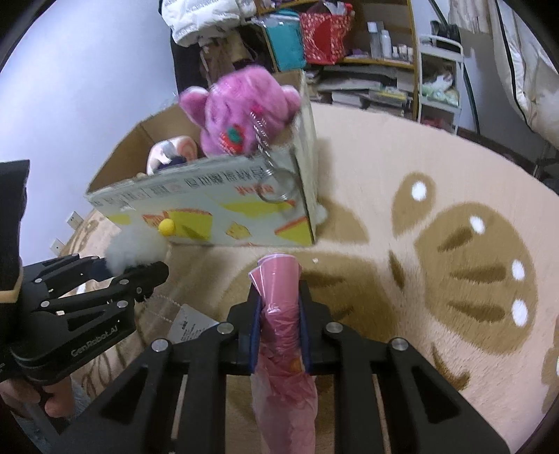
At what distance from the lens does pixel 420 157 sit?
0.758 feet

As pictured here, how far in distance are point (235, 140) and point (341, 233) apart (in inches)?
5.20

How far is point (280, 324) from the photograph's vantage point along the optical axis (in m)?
0.09

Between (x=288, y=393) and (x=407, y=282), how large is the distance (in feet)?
0.42

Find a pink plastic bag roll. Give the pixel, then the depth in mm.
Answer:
[280,314], 92 mm

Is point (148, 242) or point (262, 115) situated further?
point (148, 242)

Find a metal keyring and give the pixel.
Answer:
(280, 189)

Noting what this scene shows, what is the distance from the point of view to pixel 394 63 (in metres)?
0.58

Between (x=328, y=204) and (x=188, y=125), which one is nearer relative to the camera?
(x=328, y=204)

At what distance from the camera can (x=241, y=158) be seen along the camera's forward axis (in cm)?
11.4

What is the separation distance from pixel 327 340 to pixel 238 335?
0.03m

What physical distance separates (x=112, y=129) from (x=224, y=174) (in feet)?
4.15

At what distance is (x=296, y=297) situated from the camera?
0.325ft

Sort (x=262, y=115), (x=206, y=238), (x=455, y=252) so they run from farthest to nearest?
(x=206, y=238)
(x=455, y=252)
(x=262, y=115)

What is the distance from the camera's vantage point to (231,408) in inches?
5.01

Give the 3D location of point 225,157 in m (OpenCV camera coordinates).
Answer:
(-0.030, -0.042, 0.114)

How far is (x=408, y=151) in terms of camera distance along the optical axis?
0.799 feet

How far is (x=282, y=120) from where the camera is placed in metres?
0.11

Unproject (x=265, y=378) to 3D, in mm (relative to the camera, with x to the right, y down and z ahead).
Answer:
(-6, 68, 84)
